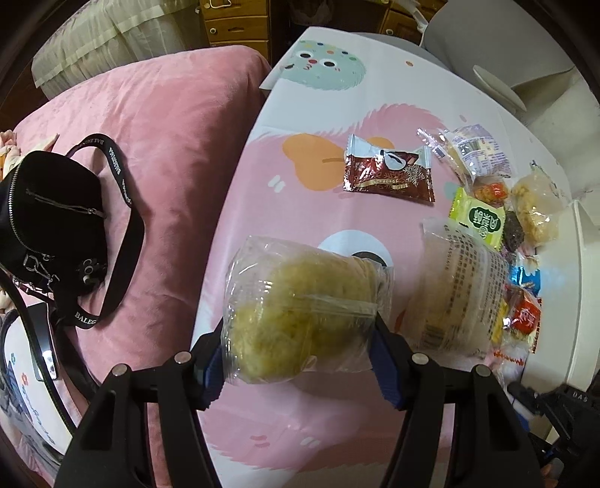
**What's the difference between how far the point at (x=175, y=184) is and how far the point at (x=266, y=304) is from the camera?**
Looks like 0.231 m.

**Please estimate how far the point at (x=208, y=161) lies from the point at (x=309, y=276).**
Straight line: 0.356 m.

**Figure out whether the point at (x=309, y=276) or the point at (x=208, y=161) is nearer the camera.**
Looks like the point at (x=309, y=276).

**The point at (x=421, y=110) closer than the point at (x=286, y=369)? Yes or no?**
No.

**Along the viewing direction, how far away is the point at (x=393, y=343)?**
Depth: 0.085 m.

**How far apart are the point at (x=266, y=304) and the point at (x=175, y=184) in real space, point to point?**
About 0.326 m, straight-line.

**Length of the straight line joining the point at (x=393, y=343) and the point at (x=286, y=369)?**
Close to 0.046 m.

